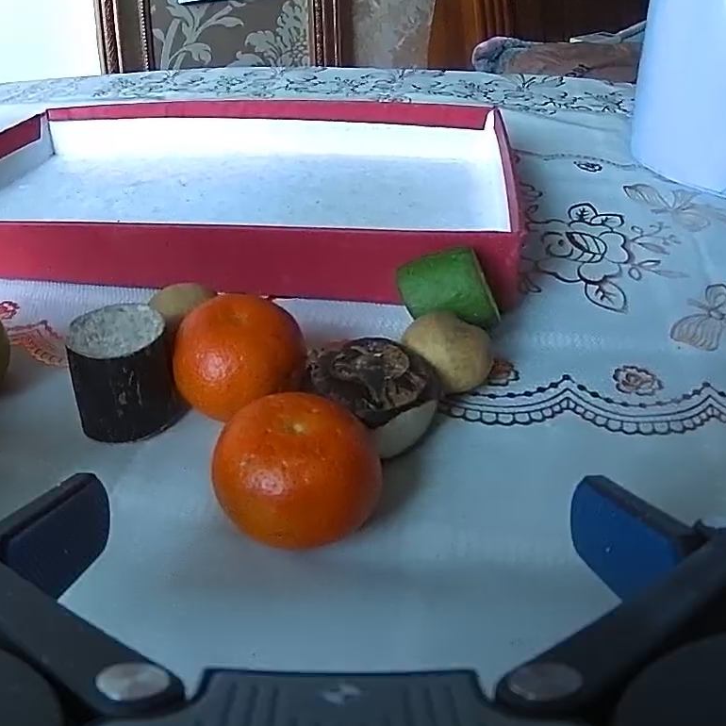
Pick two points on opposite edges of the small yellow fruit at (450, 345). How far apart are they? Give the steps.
Actual size ≈ 2.9 cm
Edges: (423, 316), (483, 381)
Size in pixels = √((483 - 423)² + (381 - 316)²) = 88 px
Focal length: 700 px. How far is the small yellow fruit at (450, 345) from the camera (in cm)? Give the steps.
Distance = focal length × actual size / size in pixels = 700 × 2.9 / 88 = 23.1 cm
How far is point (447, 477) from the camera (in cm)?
20.0
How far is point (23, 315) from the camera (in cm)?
28.8
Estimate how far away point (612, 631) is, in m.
0.063
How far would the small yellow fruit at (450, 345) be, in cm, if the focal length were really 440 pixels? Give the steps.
Distance = focal length × actual size / size in pixels = 440 × 2.9 / 88 = 14.5 cm
